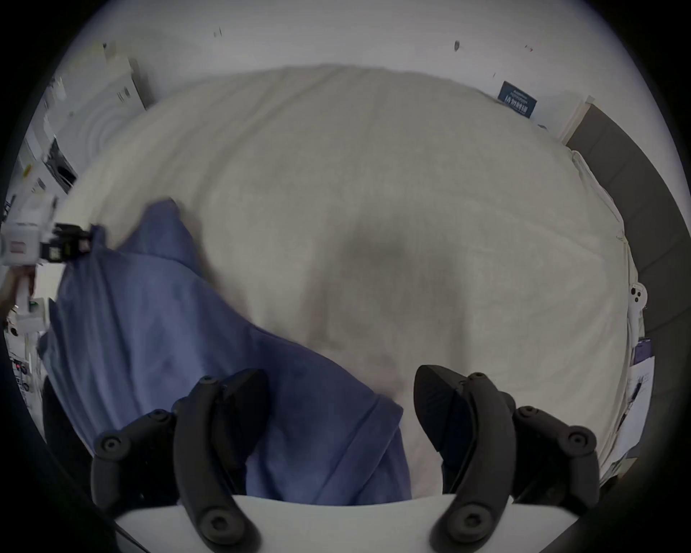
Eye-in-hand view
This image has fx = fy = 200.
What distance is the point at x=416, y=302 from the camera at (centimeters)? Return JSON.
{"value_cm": 13.1}
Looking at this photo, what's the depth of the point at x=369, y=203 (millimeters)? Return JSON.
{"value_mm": 162}
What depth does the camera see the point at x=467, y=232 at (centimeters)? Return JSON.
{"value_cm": 15.5}
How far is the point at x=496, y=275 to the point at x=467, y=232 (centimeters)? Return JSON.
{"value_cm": 4.5}
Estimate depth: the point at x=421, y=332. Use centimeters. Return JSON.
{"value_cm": 12.4}
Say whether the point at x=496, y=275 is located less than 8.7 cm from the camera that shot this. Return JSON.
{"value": false}
